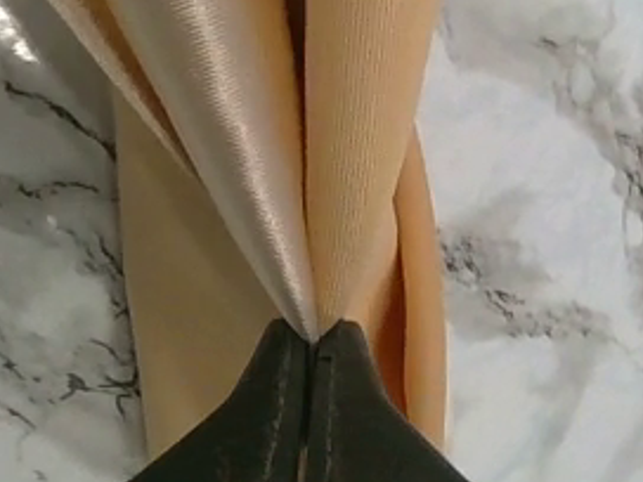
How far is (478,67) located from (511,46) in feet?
0.033

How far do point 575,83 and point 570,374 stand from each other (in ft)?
0.299

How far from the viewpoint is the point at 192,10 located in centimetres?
11.0

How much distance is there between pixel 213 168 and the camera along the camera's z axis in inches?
4.81

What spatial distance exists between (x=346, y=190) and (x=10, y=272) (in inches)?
3.07

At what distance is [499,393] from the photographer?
260 mm

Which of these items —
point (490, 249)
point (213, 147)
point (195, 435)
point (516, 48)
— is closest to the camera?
point (195, 435)

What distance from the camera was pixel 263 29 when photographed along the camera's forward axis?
0.376 feet

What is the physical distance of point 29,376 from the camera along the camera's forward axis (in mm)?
184

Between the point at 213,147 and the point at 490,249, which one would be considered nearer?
the point at 213,147

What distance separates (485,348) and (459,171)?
0.055m

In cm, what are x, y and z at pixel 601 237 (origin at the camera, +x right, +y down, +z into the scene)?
(7.8, -0.1, 25.6)

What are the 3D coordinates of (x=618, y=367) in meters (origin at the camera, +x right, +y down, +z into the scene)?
(0.092, 0.039, 0.284)

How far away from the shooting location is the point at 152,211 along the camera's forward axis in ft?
0.537

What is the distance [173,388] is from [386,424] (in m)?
0.091

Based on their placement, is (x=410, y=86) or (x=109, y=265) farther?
(x=109, y=265)

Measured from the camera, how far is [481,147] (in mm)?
220

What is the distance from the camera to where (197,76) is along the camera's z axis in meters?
0.114

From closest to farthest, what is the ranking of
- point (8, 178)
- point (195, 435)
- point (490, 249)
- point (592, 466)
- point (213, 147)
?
point (195, 435) < point (213, 147) < point (8, 178) < point (490, 249) < point (592, 466)

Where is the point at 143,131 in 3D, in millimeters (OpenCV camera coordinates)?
(-30, -19, 159)

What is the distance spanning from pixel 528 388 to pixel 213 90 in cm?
17.8

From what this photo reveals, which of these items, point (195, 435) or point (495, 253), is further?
point (495, 253)

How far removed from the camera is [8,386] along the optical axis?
0.182 metres
